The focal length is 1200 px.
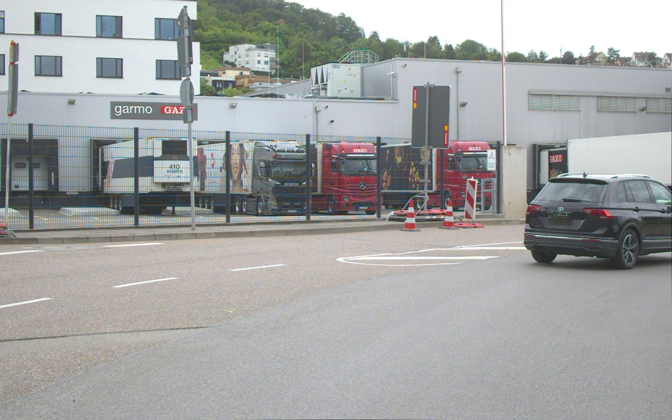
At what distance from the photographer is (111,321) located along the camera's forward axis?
12.1 meters

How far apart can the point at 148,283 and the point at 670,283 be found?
25.9 ft

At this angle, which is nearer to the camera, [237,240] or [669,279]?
[669,279]

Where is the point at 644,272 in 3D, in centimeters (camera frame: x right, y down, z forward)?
(523, 111, 2017)

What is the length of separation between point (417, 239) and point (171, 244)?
19.7 ft

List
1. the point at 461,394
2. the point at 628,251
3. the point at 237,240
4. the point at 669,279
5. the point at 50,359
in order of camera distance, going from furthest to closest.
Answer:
the point at 237,240
the point at 628,251
the point at 669,279
the point at 50,359
the point at 461,394

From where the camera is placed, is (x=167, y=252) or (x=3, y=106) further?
(x=3, y=106)

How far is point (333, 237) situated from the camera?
84.6 feet

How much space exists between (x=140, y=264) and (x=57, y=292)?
13.1ft

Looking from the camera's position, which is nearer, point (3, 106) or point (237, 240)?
point (237, 240)

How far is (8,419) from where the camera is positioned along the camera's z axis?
740 centimetres

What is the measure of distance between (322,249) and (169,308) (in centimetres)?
952

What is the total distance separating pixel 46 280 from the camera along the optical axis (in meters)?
15.6

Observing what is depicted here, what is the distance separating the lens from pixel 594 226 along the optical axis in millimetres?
19831

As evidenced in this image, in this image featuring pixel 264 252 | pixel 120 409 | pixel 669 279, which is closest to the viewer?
pixel 120 409

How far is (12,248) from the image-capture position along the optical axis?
67.3 feet

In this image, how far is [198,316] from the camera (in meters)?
12.7

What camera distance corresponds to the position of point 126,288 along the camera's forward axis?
49.7ft

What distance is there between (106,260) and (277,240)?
19.3 ft

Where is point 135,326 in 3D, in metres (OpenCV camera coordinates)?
(-1.95, 1.18, 11.84)

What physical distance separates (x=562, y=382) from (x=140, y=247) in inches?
502

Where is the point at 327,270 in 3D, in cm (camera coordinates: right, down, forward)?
(-10, 99, 1848)

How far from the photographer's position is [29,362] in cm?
950
